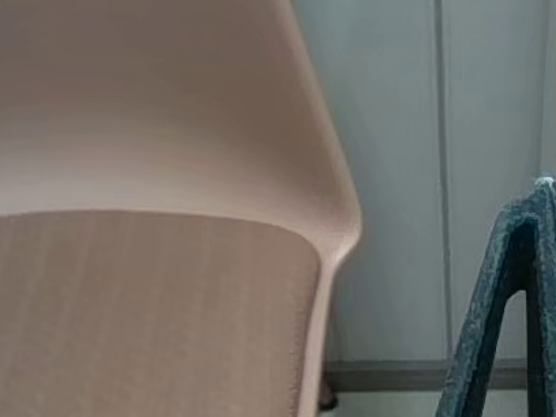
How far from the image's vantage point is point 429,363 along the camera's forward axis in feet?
3.394

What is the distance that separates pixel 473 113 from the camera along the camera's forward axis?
0.755 metres

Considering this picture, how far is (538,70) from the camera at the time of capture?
2.323 ft

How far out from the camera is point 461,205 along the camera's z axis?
2.754 feet

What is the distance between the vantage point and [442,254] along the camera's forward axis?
0.898 m

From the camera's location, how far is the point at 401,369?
1.035 m

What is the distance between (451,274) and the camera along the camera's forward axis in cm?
91.8

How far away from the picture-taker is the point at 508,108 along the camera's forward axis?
743 mm

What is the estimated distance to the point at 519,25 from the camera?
0.682 meters
